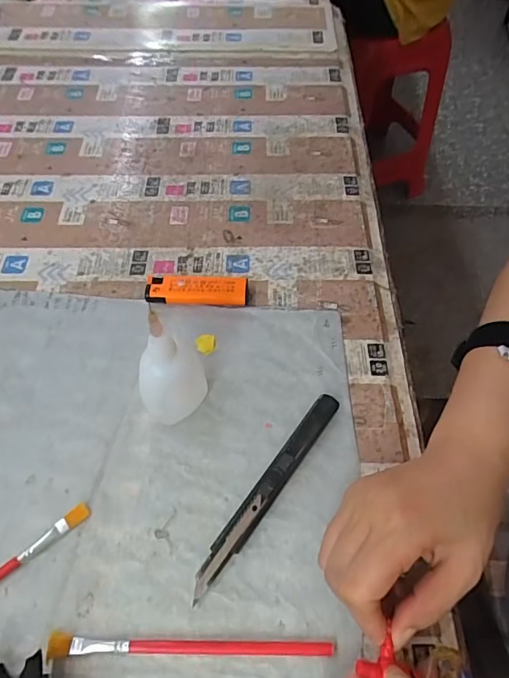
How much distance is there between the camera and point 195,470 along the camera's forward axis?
0.311 meters

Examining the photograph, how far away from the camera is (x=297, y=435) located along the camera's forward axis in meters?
0.317

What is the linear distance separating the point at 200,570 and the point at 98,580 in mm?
59

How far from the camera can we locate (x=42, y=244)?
0.422 m

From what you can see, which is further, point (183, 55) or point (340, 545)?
point (183, 55)

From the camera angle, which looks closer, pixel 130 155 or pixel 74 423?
pixel 74 423

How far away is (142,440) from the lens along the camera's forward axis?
1.066ft

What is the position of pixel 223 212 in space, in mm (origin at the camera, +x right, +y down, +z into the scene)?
(-29, -116, 441)

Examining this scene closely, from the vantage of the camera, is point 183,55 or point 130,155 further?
point 183,55

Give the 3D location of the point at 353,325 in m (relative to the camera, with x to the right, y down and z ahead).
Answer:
(0.077, -0.010, 0.372)

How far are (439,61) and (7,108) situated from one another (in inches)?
41.90

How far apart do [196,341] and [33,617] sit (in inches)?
7.82

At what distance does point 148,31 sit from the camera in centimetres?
60.4

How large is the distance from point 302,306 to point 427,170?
1.316 m

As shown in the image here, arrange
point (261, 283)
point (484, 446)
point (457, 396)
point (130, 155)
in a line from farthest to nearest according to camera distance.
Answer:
point (130, 155) → point (261, 283) → point (457, 396) → point (484, 446)

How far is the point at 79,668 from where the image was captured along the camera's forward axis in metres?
0.253

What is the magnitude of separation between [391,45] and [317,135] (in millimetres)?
758

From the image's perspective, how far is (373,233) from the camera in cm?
43.2

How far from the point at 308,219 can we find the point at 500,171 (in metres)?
1.396

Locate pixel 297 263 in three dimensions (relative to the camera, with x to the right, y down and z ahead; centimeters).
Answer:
(3.6, -6.4, 40.7)

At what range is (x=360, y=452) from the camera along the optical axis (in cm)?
31.7

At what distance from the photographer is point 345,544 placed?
0.813ft

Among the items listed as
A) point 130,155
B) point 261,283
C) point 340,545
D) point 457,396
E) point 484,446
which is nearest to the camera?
point 340,545
